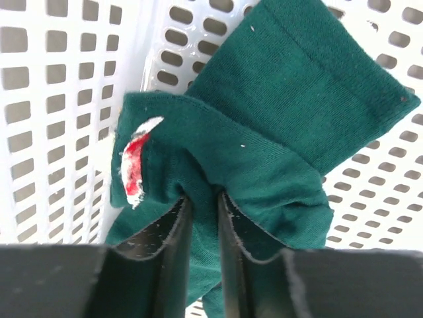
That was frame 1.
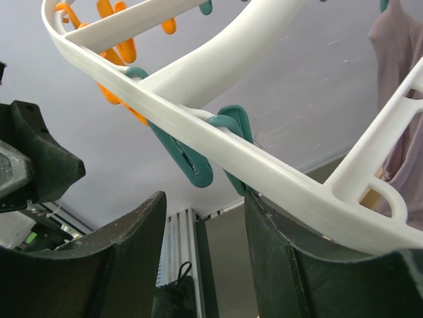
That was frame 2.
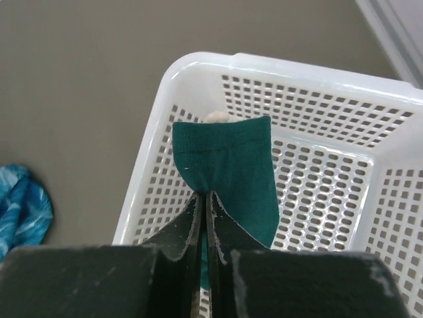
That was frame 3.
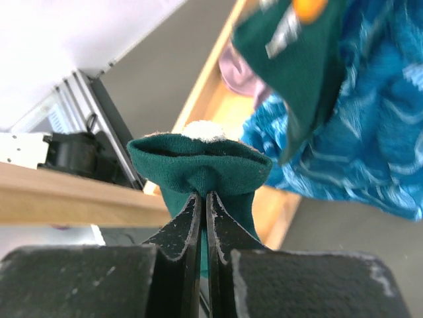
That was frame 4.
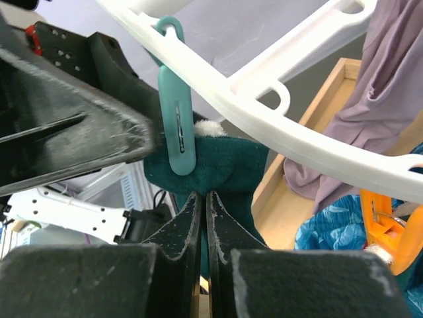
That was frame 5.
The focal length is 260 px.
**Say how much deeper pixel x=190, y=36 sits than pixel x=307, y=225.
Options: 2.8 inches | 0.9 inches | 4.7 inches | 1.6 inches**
4.7 inches

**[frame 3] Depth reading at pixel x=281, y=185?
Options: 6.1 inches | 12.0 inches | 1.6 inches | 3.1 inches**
12.0 inches

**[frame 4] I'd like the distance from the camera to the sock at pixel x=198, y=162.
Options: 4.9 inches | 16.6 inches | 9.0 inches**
4.9 inches

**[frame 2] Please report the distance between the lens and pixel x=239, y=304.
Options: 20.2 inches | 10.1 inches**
20.2 inches

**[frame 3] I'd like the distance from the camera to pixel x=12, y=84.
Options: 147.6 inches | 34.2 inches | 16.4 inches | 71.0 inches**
16.4 inches

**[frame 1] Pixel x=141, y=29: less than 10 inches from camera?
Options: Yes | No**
Yes

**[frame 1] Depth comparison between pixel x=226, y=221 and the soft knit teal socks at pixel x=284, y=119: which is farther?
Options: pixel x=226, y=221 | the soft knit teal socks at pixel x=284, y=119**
the soft knit teal socks at pixel x=284, y=119

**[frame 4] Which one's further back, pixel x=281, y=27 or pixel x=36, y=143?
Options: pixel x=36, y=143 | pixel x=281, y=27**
pixel x=36, y=143

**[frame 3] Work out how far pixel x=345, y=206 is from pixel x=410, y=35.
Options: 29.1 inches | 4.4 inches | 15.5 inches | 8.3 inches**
8.3 inches

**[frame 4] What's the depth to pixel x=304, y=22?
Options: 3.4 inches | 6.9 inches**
3.4 inches

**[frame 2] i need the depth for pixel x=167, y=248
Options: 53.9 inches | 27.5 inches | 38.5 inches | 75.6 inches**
27.5 inches

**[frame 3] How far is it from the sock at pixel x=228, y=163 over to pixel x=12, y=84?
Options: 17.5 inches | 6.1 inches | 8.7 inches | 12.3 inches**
17.5 inches

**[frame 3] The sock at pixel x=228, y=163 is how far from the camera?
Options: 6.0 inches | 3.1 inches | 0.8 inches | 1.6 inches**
6.0 inches

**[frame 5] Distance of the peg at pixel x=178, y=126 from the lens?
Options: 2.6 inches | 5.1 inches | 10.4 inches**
5.1 inches

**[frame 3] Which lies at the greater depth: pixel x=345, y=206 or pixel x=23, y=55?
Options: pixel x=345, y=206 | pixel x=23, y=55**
pixel x=23, y=55

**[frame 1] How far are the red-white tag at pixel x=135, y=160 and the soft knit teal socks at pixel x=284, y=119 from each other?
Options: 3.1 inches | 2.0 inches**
3.1 inches

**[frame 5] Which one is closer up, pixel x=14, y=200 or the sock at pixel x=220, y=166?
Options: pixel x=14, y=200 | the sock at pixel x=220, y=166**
the sock at pixel x=220, y=166

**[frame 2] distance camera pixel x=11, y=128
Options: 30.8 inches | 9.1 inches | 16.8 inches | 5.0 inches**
9.1 inches

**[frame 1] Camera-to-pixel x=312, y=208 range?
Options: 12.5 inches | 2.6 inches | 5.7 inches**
5.7 inches

